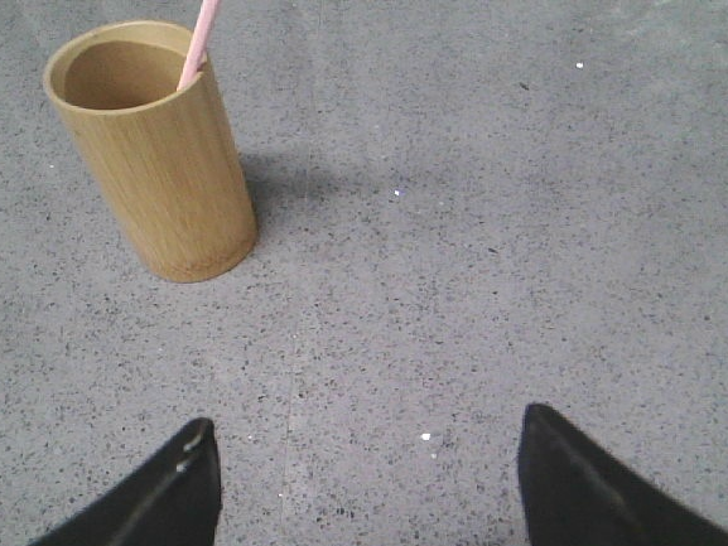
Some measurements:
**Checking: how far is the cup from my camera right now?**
11.7 in

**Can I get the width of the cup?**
2.9 in

